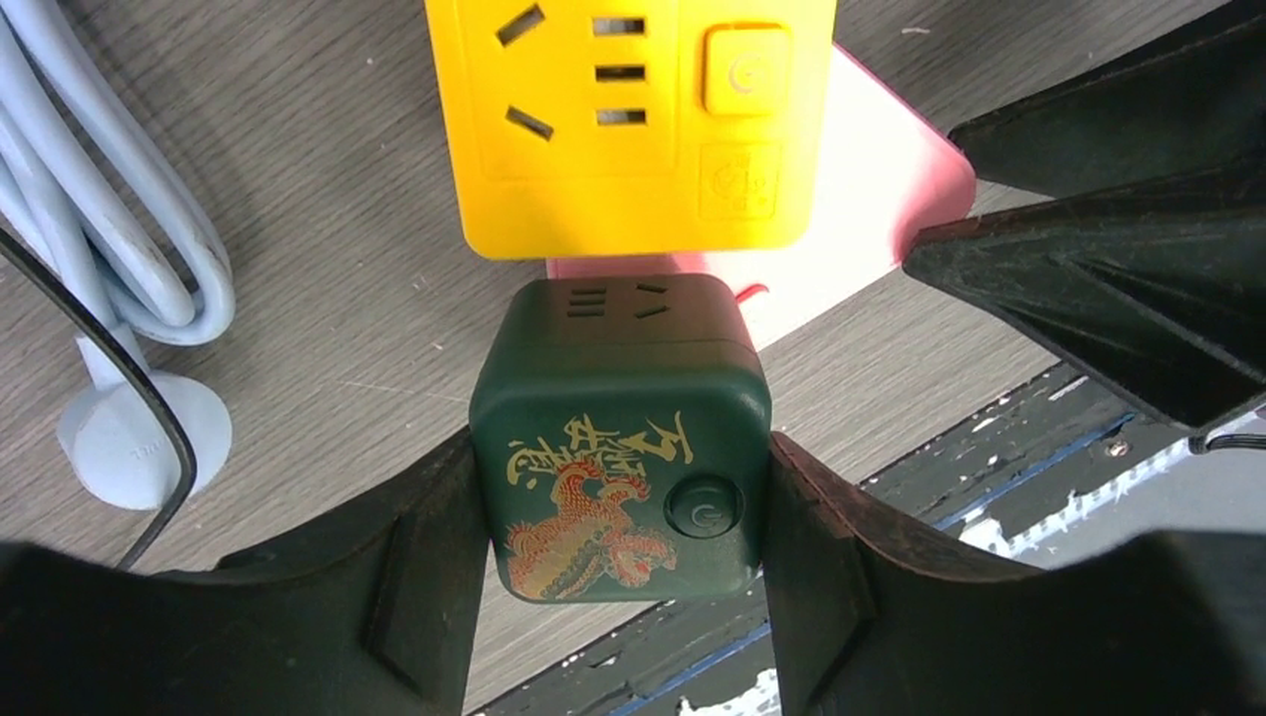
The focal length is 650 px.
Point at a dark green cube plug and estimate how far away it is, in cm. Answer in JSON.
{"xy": [621, 391], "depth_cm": 11.4}
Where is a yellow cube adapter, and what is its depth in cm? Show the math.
Pixel: (635, 105)
Endpoints: (447, 129), (820, 129)
Span in the image = 820 - 447 = 373 px
True span ~ 6.0 cm
Distance from the camera = focal length * true span / span in the image = 650 * 6.0 / 373 = 10.5 cm
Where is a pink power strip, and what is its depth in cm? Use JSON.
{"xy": [895, 172], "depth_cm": 16.9}
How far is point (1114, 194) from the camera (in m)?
0.138
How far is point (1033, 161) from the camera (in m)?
0.188
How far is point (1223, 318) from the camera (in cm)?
13.6
